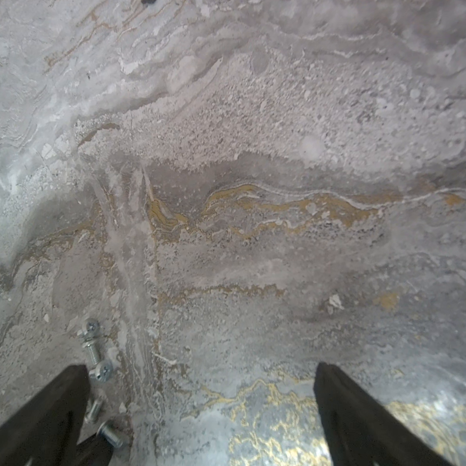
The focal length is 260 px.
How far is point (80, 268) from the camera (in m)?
0.19
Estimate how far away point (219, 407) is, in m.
0.14
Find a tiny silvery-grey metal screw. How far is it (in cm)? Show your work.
Position in the image: (116, 439)
Endpoints: (101, 424), (122, 445)
Size in pixels = √((122 - 101)² + (445 - 424)²) = 30 px
Real size ≈ 1.8 cm
Distance = focal length × real size / size in pixels = 260 × 1.8 / 30 = 15.6 cm
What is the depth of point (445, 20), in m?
0.12
